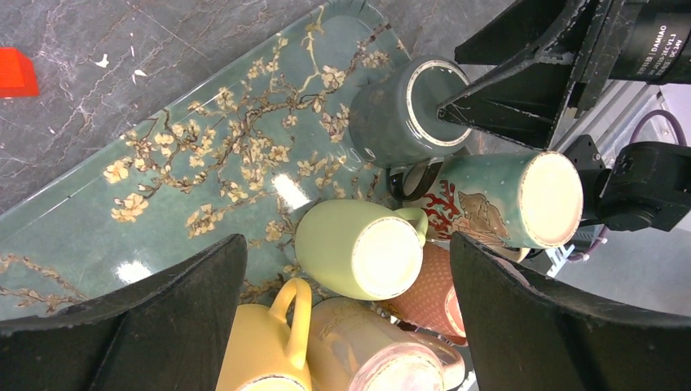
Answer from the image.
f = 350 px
Input: would sliding the gripper to the right take it further from the teal coral-print mug located at (x=504, y=197)?
Output: no
Input: Which way, left or right, should the green mug located at (x=358, y=240) be dragged across the image to reach the teal blossom-patterned tray located at (x=222, y=169)?
Output: left
Input: Measured from the green mug located at (x=358, y=240), is the teal blossom-patterned tray located at (x=222, y=169) up or down in the camera frame?
Output: up
Input: Determine whether a 30 cm forward translation of the gripper leaves the fingertips short of the point level with the teal blossom-patterned tray located at (x=222, y=169).
Output: no
